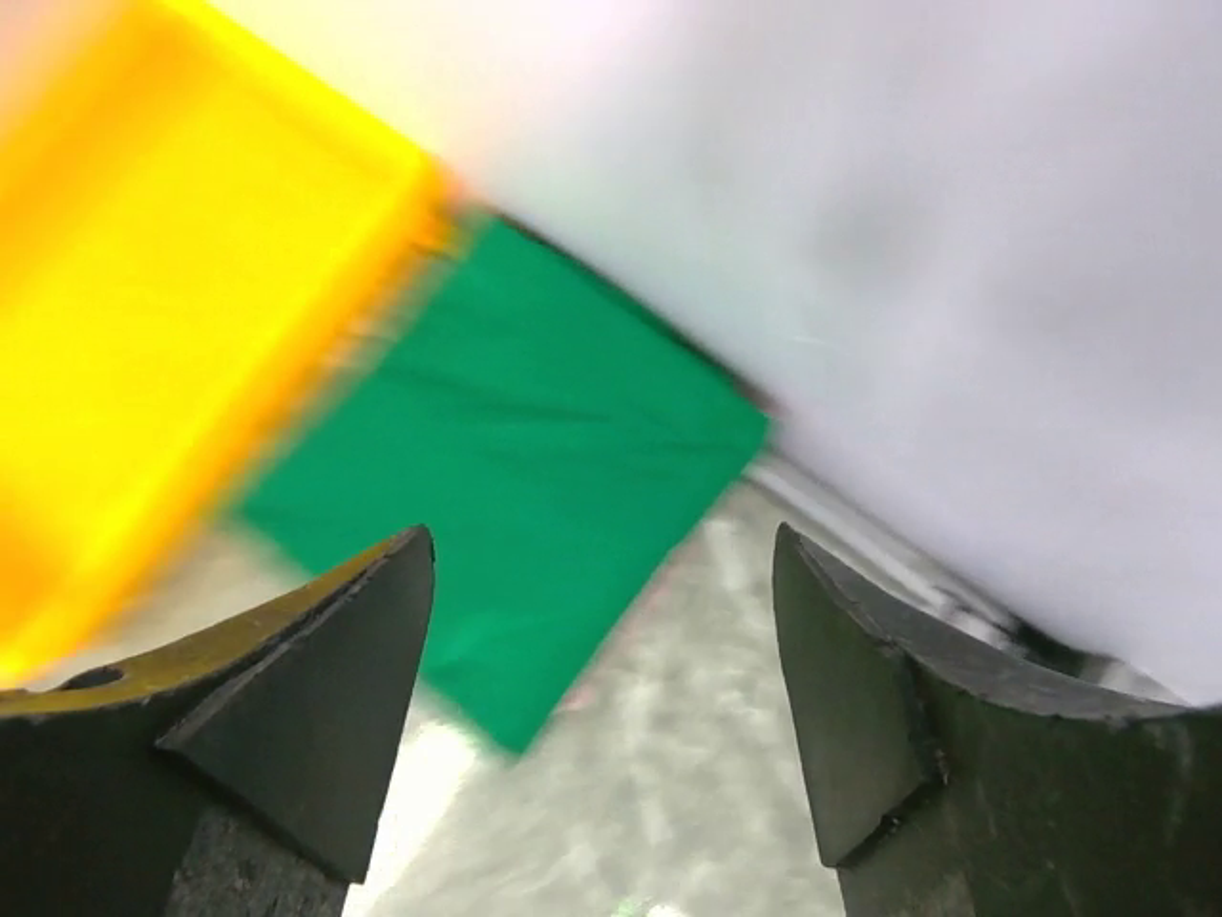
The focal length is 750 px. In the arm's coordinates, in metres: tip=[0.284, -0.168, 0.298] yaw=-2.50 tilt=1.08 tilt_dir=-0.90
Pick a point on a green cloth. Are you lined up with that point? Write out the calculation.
Green cloth: pixel (541, 425)
Where the gripper would land if lowered vertically: (649, 585)
Offset right in the picture ~ -0.059 m
Offset up in the picture ~ 0.088 m
Picture right, in the arm's axes = (cos(yaw), sin(yaw)) = (cos(-2.50), sin(-2.50)) = (-0.801, -0.598)
Picture up, in the arm's axes = (-sin(yaw), cos(yaw)) = (0.598, -0.801)
Move = offset right * picture right + offset up * picture up = -0.059 * (-0.801, -0.598) + 0.088 * (0.598, -0.801) = (0.100, -0.035) m
New position = tip + move = (0.284, -0.168) + (0.100, -0.035) = (0.384, -0.203) m
Distance to move = sqrt(0.100**2 + (-0.035)**2) = 0.106 m
Lined up (within 0.02 m)? 0.106 >= 0.02, so no
